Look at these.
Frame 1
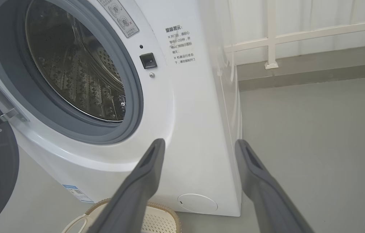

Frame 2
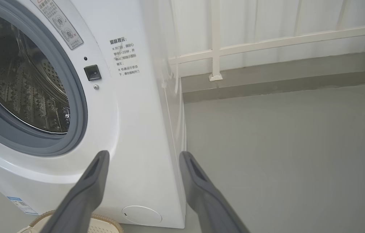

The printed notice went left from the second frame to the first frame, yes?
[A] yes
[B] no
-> [B] no
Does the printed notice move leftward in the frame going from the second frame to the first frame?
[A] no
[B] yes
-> [A] no
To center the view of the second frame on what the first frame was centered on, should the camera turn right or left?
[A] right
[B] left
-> [B] left
